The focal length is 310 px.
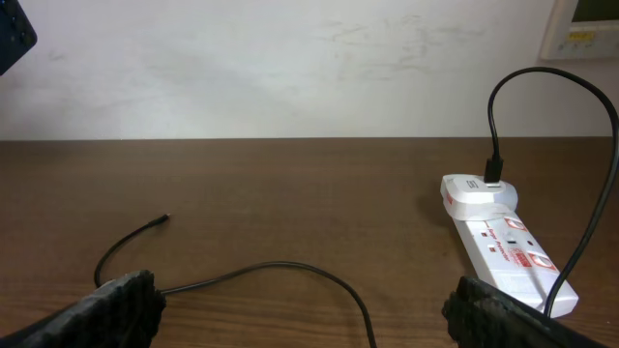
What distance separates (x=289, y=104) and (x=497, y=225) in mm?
410

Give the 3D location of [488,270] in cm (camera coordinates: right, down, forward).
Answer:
(16.7, 8.9, 28.5)

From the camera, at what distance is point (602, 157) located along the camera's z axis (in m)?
0.514

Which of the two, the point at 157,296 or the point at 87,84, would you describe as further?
the point at 87,84

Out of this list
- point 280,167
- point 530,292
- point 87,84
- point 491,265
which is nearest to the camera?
point 530,292

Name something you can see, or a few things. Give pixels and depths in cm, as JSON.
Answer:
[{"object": "small control panel", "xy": [587, 28], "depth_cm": 50.8}, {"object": "plain white wall", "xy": [291, 68], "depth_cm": 57.6}]

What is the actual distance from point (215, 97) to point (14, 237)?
0.372 meters

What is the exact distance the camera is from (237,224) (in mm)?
400

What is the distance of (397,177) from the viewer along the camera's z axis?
1.587 feet

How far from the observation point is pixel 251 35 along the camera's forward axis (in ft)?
1.817

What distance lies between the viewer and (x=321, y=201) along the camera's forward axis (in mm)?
438

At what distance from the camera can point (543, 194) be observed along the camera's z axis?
0.427m

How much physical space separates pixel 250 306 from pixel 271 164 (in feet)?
0.943

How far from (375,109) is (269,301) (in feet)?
1.383

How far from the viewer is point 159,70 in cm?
59.7

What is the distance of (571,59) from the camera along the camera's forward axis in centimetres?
53.1

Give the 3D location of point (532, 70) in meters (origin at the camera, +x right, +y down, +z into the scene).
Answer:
(0.390, -0.178, 0.536)

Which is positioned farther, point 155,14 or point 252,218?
point 155,14
